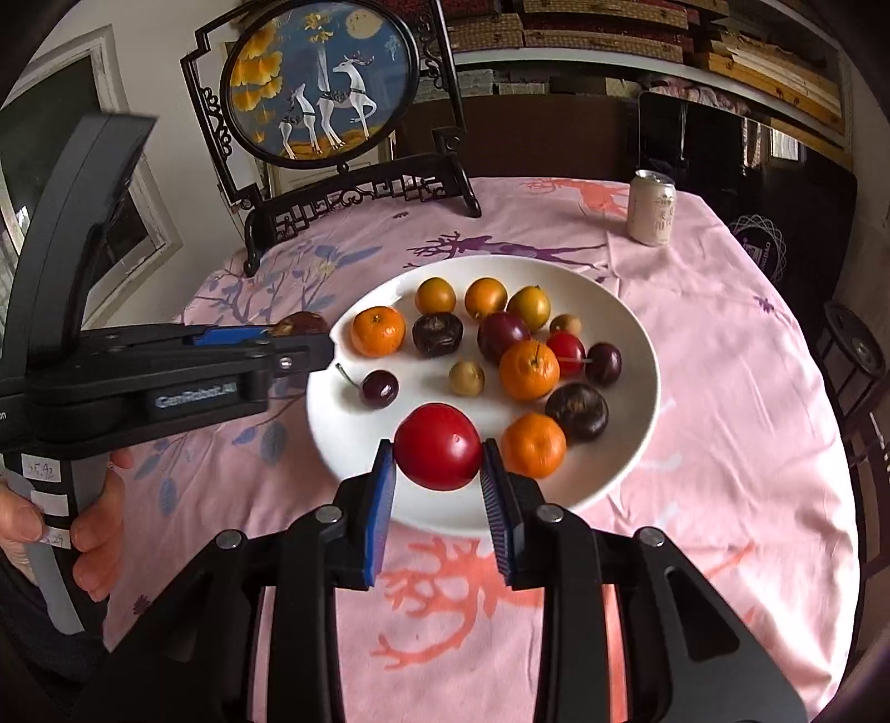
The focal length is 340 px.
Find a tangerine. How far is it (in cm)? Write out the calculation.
Location: (378, 330)
Endpoints: (350, 331), (405, 331)
Apparent size = 405 − 350 = 55 px
Physical size ≈ 4.5 cm
Distance from the camera = focal length × physical size / apparent size = 340 × 4.5 / 55 = 27.8 cm
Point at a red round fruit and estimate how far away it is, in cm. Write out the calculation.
Location: (437, 445)
Endpoints: (407, 417), (470, 480)
Apparent size = √((470 − 407)² + (480 − 417)²) = 89 px
Physical size ≈ 3.1 cm
Distance from the camera = focal length × physical size / apparent size = 340 × 3.1 / 89 = 11.8 cm
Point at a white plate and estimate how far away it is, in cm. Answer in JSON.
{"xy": [347, 430], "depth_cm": 23.1}
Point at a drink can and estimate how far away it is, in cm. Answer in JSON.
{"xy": [653, 192], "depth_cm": 31.4}
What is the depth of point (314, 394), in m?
0.23
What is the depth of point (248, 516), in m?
0.21
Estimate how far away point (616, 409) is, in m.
0.21
